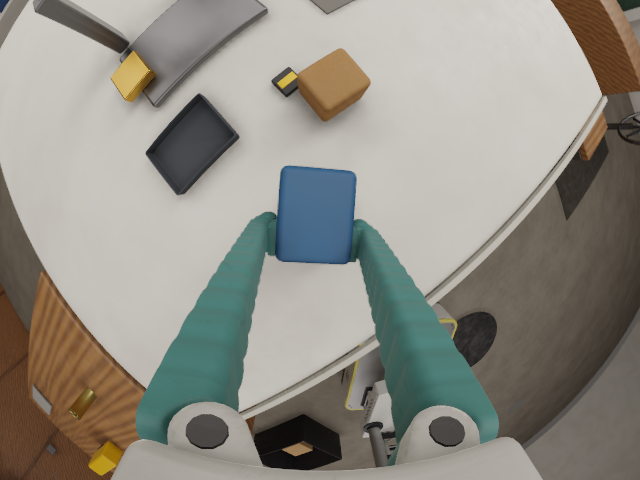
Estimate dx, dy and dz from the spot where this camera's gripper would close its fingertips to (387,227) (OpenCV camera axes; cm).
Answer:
(13.8, -1.9, 17.3)

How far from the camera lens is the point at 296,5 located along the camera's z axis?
352 millimetres

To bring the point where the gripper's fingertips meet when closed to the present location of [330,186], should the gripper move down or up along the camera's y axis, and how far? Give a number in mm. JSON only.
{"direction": "up", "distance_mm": 48}

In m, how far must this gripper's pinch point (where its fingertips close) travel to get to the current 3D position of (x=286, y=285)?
0.23

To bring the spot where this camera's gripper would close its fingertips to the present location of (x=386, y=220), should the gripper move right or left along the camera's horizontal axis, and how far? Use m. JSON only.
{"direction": "right", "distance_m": 0.135}

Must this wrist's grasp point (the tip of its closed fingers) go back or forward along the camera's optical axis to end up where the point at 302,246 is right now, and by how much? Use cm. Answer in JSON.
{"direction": "back", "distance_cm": 5.0}

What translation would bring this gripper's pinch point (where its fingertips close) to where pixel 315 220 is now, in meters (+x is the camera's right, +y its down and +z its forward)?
(0.004, -0.014, -0.052)

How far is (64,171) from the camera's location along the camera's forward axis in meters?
0.40

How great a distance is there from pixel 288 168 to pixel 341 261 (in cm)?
10.9

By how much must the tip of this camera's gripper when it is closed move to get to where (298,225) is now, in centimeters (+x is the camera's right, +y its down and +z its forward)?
(-1.3, -0.9, -5.3)

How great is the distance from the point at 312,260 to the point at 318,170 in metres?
0.09

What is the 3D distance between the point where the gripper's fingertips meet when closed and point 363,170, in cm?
20.8

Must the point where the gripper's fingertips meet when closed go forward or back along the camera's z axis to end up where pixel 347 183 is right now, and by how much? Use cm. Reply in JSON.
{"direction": "back", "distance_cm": 5.2}

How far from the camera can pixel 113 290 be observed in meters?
0.49

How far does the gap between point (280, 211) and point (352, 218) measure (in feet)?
0.24

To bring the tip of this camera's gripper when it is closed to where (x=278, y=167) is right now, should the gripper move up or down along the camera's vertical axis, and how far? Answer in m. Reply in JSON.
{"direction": "up", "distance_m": 0.126}

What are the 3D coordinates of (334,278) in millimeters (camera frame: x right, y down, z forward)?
(29, 76, 498)

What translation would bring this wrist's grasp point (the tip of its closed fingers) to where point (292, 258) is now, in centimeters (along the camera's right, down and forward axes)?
(-2.0, 2.4, -4.9)

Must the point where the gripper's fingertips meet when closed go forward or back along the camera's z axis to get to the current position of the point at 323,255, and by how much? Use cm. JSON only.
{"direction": "back", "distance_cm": 4.7}

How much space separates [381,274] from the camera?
154 millimetres
